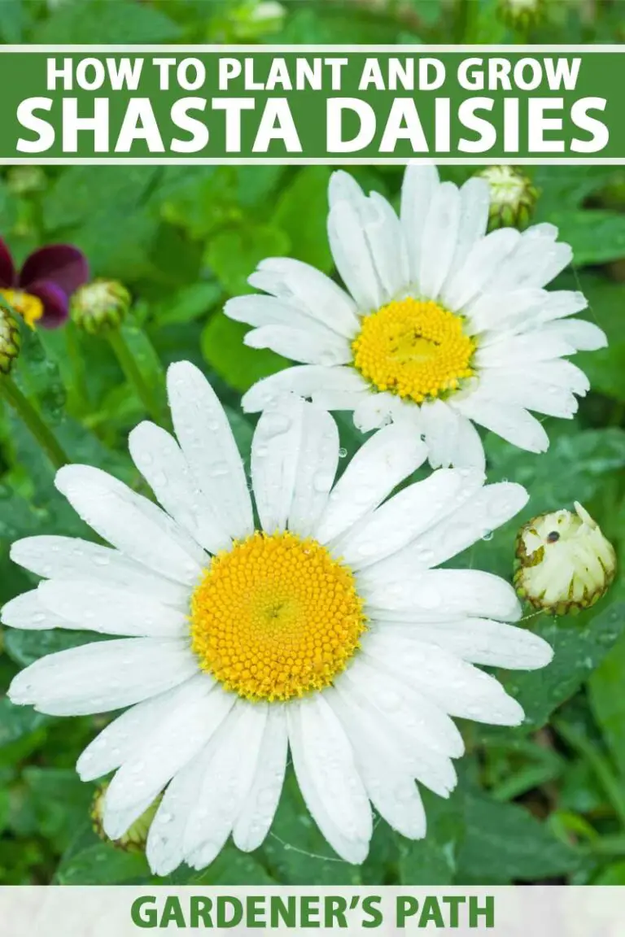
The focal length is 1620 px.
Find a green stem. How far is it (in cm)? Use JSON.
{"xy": [133, 373], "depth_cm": 29.6}
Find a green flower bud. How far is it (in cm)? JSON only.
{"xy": [563, 561], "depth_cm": 24.0}
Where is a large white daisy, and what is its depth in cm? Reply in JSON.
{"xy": [425, 320], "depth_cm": 27.6}
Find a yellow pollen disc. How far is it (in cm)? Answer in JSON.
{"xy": [276, 616], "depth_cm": 24.6}
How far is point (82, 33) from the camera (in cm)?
34.2
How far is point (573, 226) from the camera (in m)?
0.33
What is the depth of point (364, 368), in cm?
26.9
